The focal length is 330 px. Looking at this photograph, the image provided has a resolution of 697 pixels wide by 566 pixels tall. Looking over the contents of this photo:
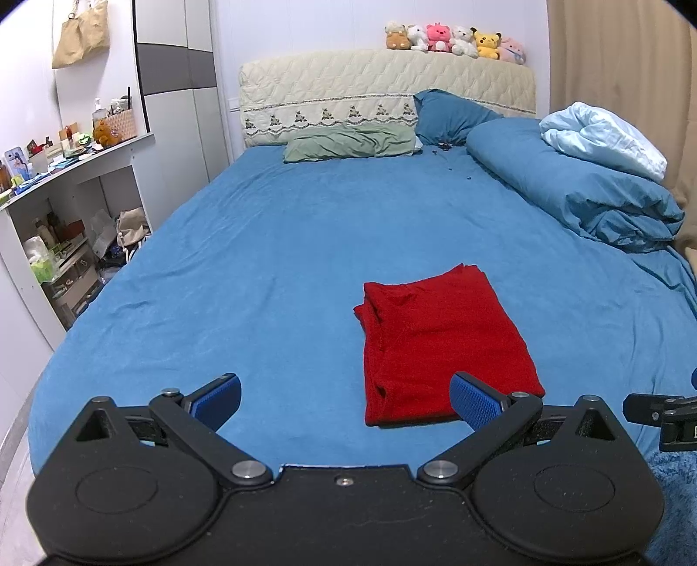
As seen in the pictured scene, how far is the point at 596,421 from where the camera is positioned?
0.074 meters

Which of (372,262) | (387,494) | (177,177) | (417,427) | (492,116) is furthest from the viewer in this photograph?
(492,116)

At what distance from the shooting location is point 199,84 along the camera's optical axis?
4.328 ft

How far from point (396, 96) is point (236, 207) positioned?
1.212 meters

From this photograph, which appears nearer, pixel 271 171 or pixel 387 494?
pixel 387 494

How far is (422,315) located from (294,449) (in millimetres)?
259

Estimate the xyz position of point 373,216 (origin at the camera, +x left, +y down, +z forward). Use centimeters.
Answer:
(-7.2, -22.2, 80.3)

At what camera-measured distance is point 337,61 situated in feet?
4.745

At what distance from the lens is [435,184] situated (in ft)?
3.257

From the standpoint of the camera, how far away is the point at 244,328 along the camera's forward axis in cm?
48.7

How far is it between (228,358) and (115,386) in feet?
0.631

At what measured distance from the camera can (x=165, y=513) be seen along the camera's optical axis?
0.044m

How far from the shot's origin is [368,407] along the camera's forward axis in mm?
352

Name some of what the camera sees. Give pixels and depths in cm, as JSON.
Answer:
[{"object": "red garment", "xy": [440, 343], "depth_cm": 41.9}]

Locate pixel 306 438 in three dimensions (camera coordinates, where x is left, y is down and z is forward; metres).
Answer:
(0.042, 0.147, 0.334)

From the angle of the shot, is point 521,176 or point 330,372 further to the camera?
point 521,176

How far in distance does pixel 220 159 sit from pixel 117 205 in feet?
2.355

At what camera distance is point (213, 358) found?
43.9 cm
